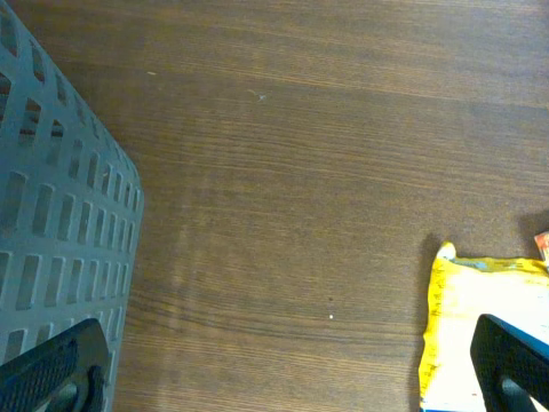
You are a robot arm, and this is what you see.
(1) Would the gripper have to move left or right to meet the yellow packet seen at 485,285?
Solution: right
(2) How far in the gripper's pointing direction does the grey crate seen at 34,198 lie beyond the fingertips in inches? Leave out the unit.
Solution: 4.1
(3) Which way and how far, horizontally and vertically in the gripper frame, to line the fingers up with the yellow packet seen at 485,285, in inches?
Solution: right 7.2 and down 5.7
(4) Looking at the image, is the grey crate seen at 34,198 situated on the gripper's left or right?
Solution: left
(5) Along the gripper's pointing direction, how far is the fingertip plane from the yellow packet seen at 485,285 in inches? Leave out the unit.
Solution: 8.1
